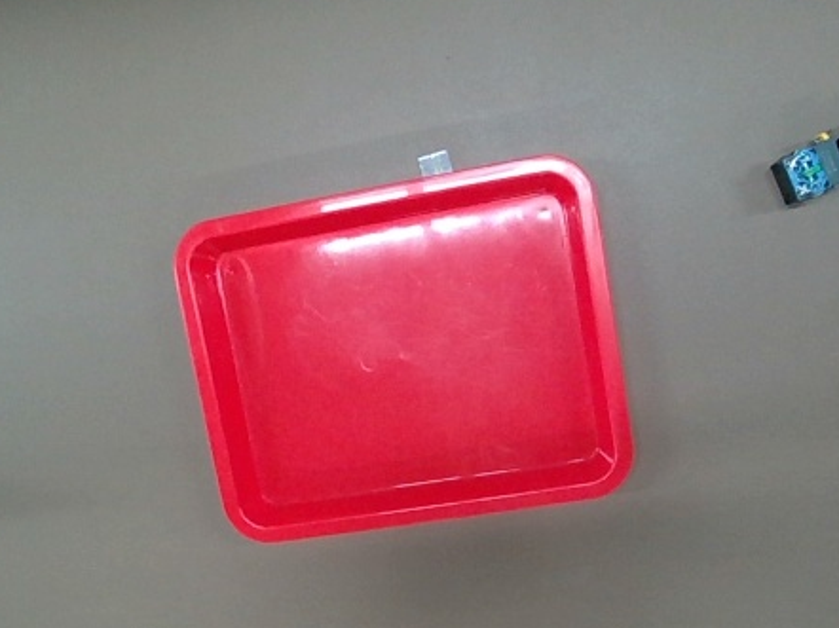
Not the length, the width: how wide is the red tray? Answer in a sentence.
Width-wise, the red tray comes in at 0.329 m.

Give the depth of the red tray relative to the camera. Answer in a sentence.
Relative to the camera, the red tray sits at a depth of 0.597 m.

